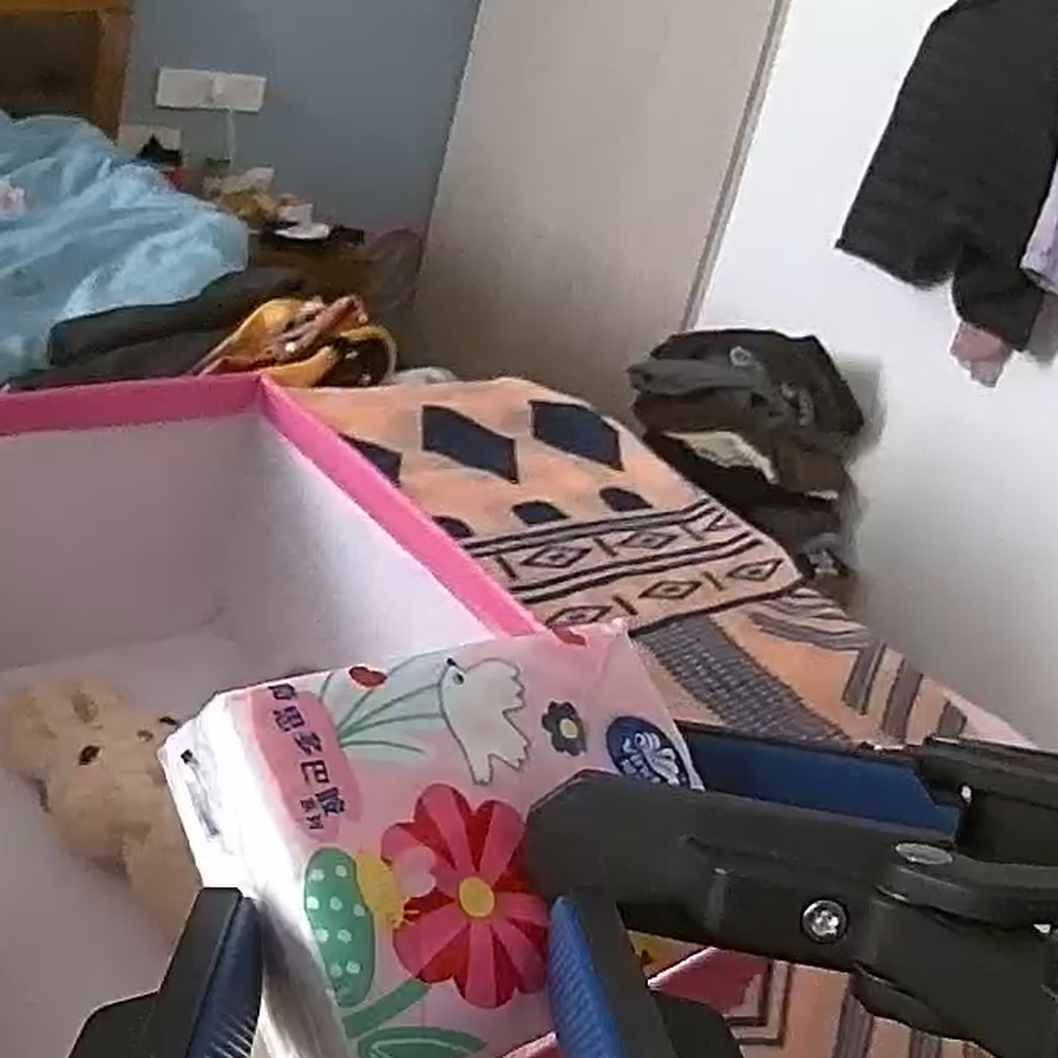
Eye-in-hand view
For the red flower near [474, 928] to get to the pink storage box near [176, 543], it must be dragged across the image to the left.
Pushing the pink storage box near [176, 543] to the red flower moves it, in depth from the camera, closer
Vertical direction of the pink storage box near [176, 543] from the red flower in the frame: up
